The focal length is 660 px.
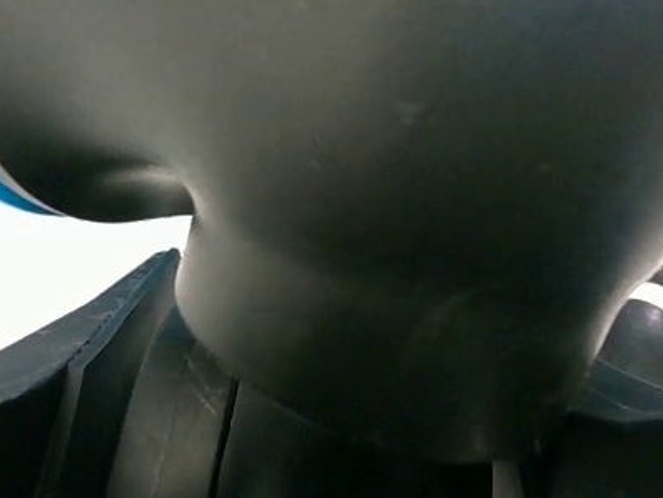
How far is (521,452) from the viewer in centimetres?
3.3

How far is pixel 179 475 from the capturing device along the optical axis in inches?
2.02

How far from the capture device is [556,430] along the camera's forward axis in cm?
3.4

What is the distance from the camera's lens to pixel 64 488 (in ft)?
0.106

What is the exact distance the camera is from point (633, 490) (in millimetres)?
31

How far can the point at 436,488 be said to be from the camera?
0.105ft

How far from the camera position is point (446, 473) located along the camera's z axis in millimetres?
32
